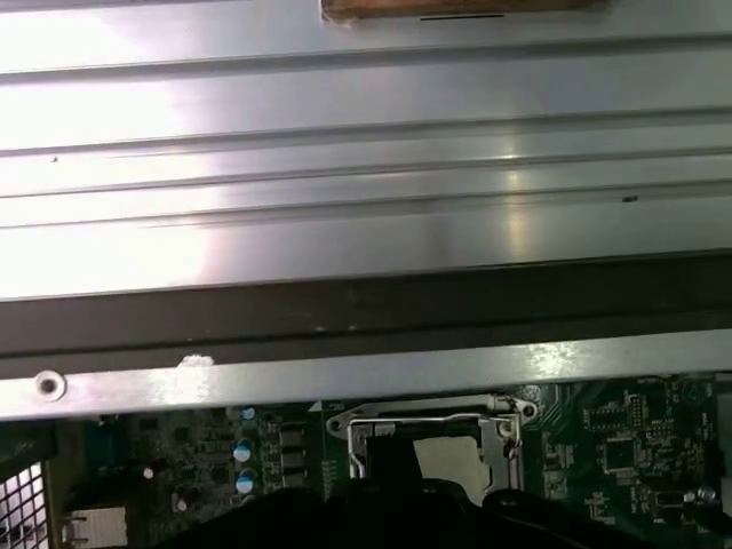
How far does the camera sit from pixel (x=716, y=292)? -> 6.9 cm or so.
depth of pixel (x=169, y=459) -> It's about 21.8 cm away.
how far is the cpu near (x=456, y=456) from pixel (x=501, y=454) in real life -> My estimate is 2.2 cm.
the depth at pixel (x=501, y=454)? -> About 21.5 cm.
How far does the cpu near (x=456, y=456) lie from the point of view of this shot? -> Approximately 21.3 cm.
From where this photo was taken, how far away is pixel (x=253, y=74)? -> Depth: 23.8 cm.
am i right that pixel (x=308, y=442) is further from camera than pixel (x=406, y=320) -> Yes
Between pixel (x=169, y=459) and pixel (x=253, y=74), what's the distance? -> It comes to 19.9 cm.
